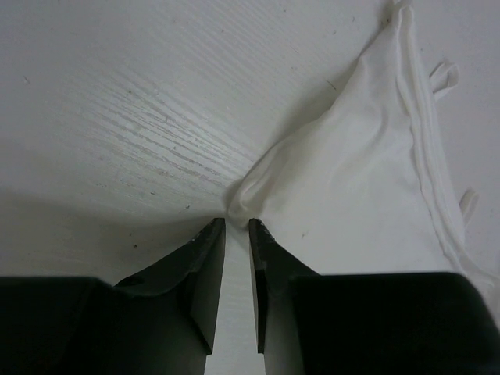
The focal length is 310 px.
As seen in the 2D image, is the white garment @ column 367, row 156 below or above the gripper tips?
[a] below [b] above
b

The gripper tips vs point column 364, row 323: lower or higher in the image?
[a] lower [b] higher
b

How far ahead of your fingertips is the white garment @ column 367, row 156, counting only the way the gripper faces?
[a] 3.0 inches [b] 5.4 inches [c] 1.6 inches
a

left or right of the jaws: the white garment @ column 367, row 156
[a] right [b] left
a

